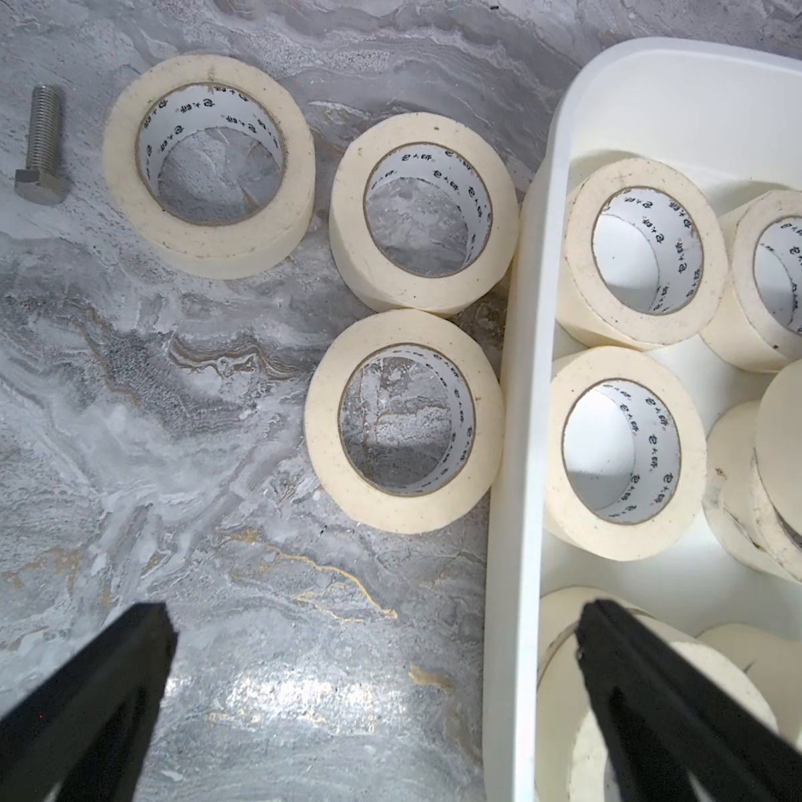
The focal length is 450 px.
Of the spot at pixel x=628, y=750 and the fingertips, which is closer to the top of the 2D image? The fingertips.
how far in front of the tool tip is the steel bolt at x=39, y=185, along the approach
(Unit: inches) 8.0 inches.
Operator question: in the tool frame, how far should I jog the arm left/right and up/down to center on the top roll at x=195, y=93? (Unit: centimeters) Left 10.4 centimeters, up 10.8 centimeters.
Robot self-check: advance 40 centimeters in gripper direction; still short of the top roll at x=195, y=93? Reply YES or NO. NO.
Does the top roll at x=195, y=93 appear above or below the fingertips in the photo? Above.
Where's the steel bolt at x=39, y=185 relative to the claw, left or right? Left.
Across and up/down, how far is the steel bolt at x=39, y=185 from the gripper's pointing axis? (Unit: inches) Left 7.3 inches, up 2.5 inches.
